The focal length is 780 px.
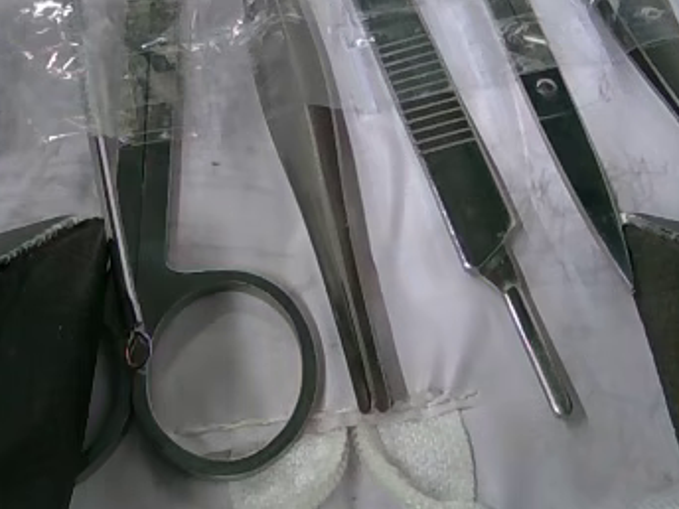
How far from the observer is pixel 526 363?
3.78 inches

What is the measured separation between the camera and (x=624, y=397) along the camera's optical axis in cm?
9.4

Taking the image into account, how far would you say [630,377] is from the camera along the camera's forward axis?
3.76 inches

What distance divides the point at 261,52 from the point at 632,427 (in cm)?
7.2

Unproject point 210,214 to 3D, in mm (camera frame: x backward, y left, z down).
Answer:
(-106, 18, -6)

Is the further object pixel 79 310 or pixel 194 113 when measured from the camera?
pixel 194 113

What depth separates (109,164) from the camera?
106 mm

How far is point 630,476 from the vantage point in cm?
8.8

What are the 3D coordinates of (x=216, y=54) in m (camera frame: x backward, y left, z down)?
(-0.117, 0.019, -0.031)

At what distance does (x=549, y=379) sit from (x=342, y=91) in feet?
0.164

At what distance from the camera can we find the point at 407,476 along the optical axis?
89 millimetres

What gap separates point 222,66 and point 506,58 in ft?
0.143

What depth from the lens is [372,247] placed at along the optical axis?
0.342ft

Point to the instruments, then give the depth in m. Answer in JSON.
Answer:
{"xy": [318, 119], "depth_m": 0.112}

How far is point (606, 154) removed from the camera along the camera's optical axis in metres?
0.112

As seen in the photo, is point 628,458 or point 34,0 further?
point 34,0

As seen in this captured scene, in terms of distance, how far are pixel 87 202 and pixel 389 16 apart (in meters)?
0.055
